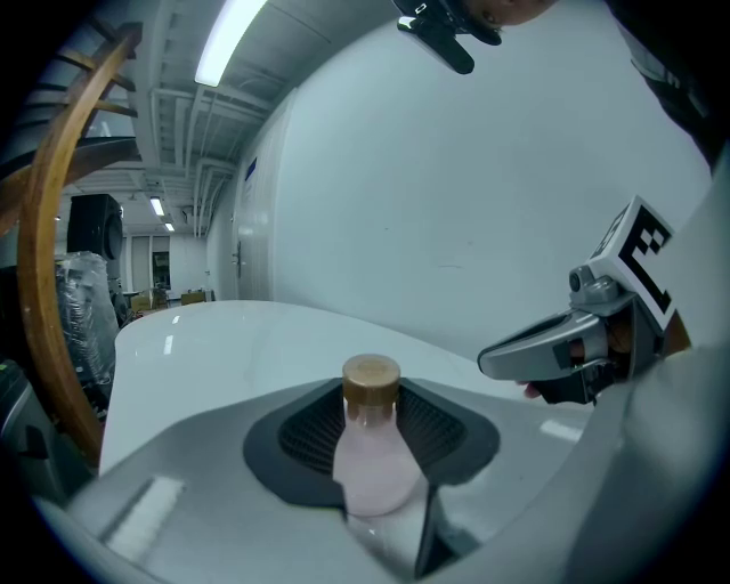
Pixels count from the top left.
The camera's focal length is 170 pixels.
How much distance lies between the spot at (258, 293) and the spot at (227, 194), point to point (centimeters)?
183.4 centimetres.
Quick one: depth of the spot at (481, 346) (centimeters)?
29.5 centimetres.
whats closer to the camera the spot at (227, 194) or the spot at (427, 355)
The spot at (427, 355).
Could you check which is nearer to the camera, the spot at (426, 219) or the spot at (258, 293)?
The spot at (426, 219).
